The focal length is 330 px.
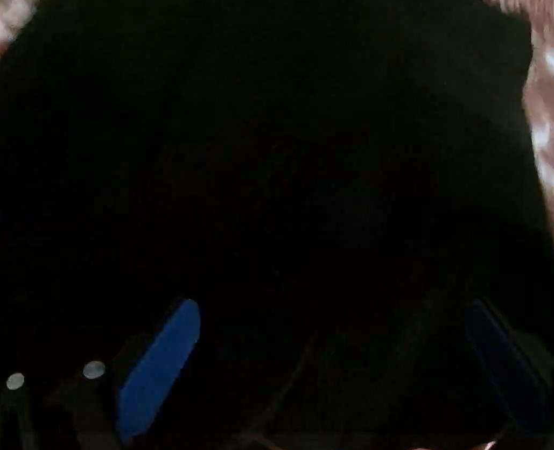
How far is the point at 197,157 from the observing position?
0.616ft

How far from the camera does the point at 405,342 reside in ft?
0.54

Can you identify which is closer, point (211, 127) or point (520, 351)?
point (520, 351)

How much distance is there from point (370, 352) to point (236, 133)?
0.485 ft

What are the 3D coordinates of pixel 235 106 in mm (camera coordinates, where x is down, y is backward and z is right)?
(-74, -199, -29)

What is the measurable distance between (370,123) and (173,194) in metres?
0.12

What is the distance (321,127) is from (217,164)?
65 mm

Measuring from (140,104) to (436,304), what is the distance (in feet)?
0.75

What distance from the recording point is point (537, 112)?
0.23 m

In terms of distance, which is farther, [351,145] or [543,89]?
[543,89]

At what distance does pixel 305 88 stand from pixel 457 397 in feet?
0.69

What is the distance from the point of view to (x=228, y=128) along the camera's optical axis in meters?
0.19

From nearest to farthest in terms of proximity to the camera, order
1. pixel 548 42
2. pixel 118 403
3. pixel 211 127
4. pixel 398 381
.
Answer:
pixel 118 403
pixel 398 381
pixel 211 127
pixel 548 42

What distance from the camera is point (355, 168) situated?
18.0 cm

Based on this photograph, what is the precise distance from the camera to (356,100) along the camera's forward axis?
196 millimetres

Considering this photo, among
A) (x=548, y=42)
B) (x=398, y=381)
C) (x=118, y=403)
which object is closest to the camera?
(x=118, y=403)

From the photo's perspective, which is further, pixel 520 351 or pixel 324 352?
pixel 324 352

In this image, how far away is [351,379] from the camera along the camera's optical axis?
6.37 inches

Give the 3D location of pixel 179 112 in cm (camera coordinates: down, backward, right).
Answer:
(-7.1, -20.1, -6.6)

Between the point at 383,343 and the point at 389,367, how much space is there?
15 mm

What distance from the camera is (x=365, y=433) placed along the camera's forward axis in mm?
149

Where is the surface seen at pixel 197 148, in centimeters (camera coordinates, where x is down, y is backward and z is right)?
(-4.4, -19.0, -4.8)

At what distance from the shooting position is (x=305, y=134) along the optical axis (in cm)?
19.0
